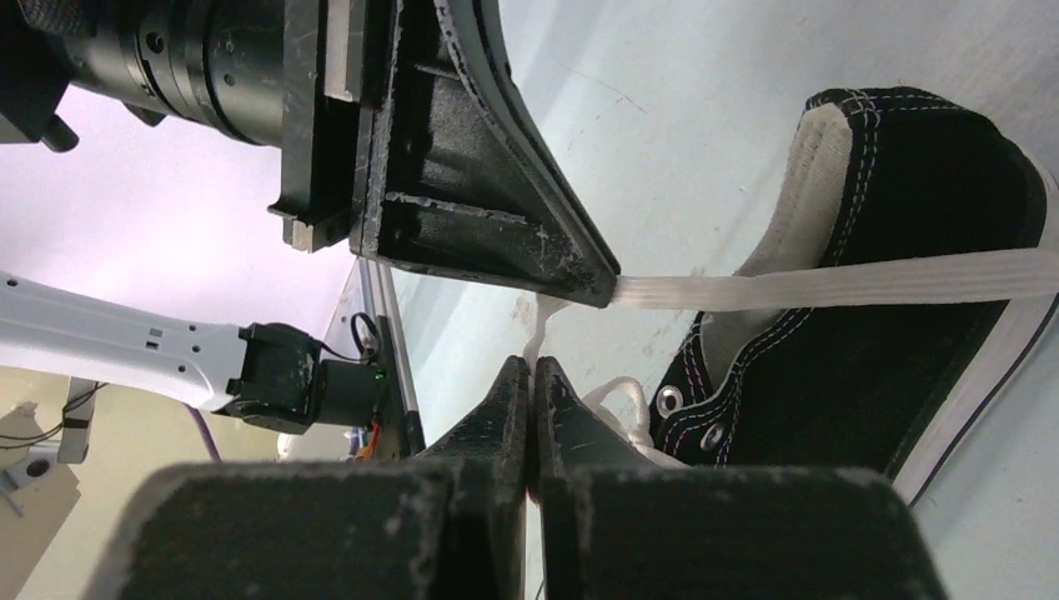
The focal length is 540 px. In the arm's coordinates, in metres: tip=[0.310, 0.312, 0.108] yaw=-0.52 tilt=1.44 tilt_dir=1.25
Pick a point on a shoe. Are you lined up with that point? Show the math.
Shoe: pixel (839, 386)
Where the gripper would land if lowered straight down: (640, 388)
Offset right in the image: about 0.050 m
Offset up in the image: about -0.009 m
Image right, in the arm's axes = (cos(yaw), sin(yaw)) = (cos(-0.52), sin(-0.52)) = (0.868, -0.497)
Image up, in the arm's axes = (-sin(yaw), cos(yaw)) = (0.497, 0.868)
Move = offset right * image right + offset up * image up = 0.050 * (0.868, -0.497) + (-0.009) * (0.497, 0.868) = (0.039, -0.033) m
Goal = tip + move = (0.310, 0.312) + (0.039, -0.033) = (0.349, 0.279) m
Length of the move = sqrt(0.039^2 + (-0.033)^2) = 0.051 m
Lined up (within 0.02 m)? 0.051 >= 0.02, so no
